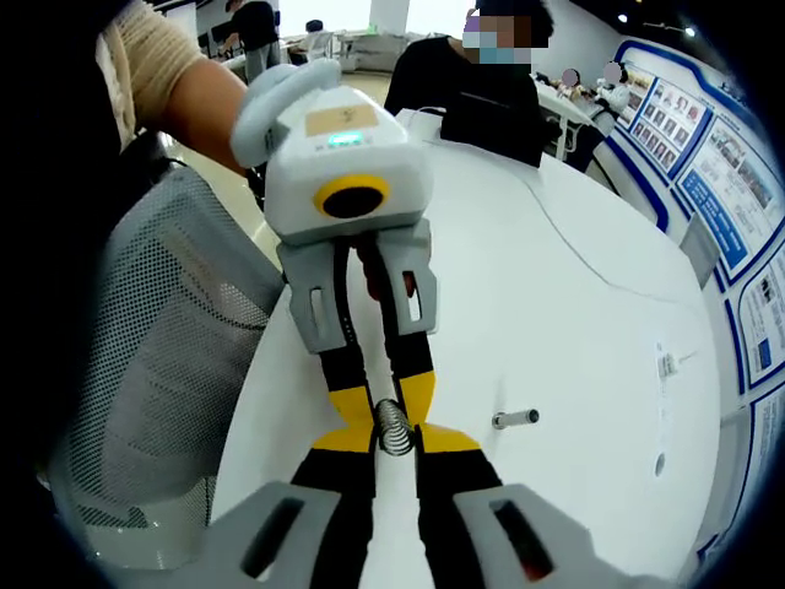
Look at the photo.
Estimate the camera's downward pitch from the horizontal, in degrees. 60°
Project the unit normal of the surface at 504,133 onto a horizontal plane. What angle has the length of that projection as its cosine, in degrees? 6°
